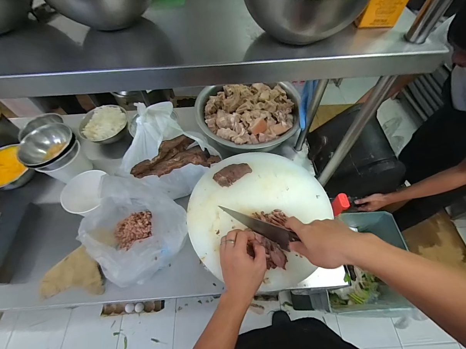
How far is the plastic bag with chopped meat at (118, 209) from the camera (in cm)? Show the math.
Opposite edges: (154, 188), (108, 279)
Actual span ≈ 26.0 cm
Span in pixels = √((154 − 108)² + (279 − 188)²) = 102 px
Focal length ≈ 220 px
Depth = focal length × actual span ÷ span in pixels = 220 × 26.0 ÷ 102 = 56.1 cm
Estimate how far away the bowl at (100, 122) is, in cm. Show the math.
Opposite edges: (80, 124), (127, 124)
Actual span ≈ 17.7 cm
Span in pixels = 127 − 80 = 47 px
Depth = focal length × actual span ÷ span in pixels = 220 × 17.7 ÷ 47 = 82.9 cm
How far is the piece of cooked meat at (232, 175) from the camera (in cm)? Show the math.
Opposite edges: (217, 182), (247, 163)
Actual span ≈ 9.7 cm
Span in pixels = √((247 − 217)² + (182 − 163)²) = 36 px
Depth = focal length × actual span ÷ span in pixels = 220 × 9.7 ÷ 36 = 59.3 cm
